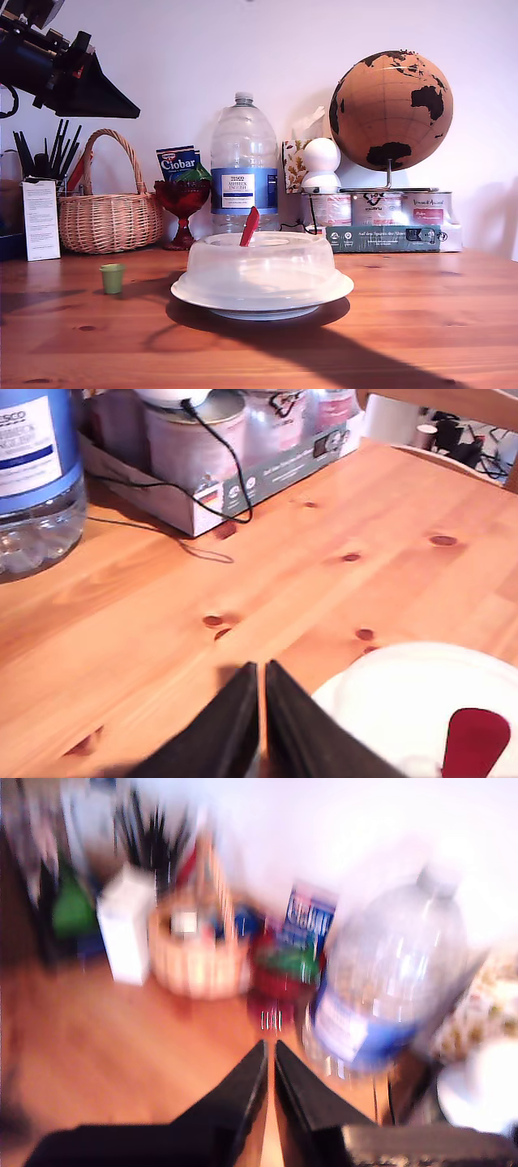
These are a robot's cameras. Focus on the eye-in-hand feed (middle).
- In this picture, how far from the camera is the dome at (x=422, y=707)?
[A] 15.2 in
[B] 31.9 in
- A
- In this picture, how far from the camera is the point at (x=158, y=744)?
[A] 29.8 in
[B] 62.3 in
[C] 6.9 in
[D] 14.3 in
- D
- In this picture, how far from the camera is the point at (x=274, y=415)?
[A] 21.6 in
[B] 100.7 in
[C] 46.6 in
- A
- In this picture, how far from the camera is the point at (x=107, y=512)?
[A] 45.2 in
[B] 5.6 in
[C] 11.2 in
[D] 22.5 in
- D
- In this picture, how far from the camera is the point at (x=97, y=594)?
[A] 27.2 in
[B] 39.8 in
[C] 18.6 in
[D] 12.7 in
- C
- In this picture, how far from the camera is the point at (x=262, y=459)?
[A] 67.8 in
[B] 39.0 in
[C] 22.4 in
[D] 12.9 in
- C
